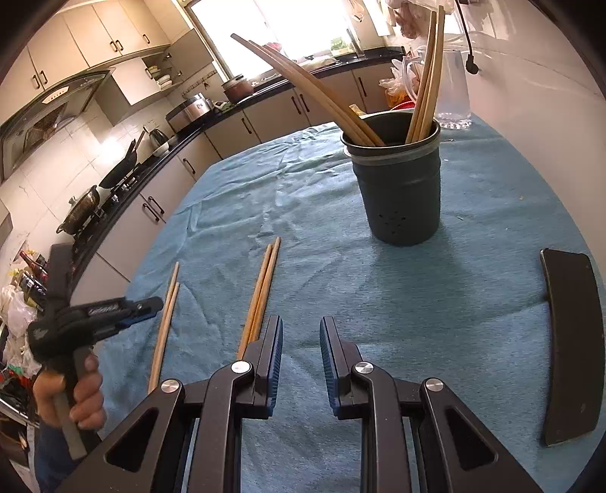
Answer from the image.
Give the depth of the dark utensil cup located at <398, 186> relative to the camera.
5.9 inches.

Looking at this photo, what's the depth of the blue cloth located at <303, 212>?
11.2 inches.

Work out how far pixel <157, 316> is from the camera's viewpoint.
10.7 inches.

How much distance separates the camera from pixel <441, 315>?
5.7 inches.

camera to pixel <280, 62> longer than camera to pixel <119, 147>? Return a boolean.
False

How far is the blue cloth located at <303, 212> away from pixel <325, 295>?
4.9 inches.

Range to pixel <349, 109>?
6.2 inches.

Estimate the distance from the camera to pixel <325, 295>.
7.8 inches.

